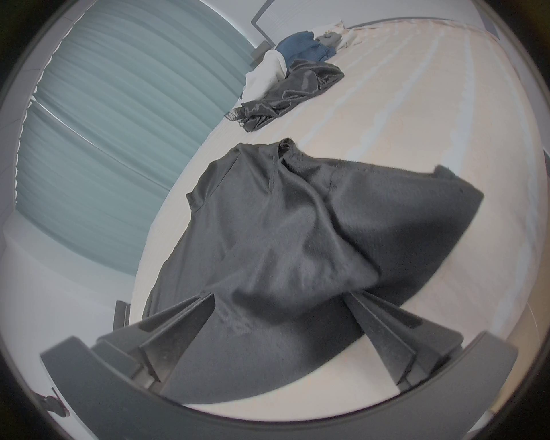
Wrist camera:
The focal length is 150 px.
The distance between the lens and the spot at pixel column 193, row 173 is 60 centimetres.
Checking the spot at pixel column 206, row 331 against the spot at pixel column 266, row 326, the farther from the camera turns out to be the spot at pixel column 206, row 331.
The distance between the lens and the spot at pixel column 334, row 262 is 9 centimetres.
Depth-wise, the spot at pixel column 187, row 206 exceeds the spot at pixel column 334, row 269 by 32 centimetres.
From the lens, the spot at pixel column 267, row 302 is about 10 centimetres away.
A string stretched from the spot at pixel column 267, row 302 to the spot at pixel column 193, row 173 would measure 67 centimetres.
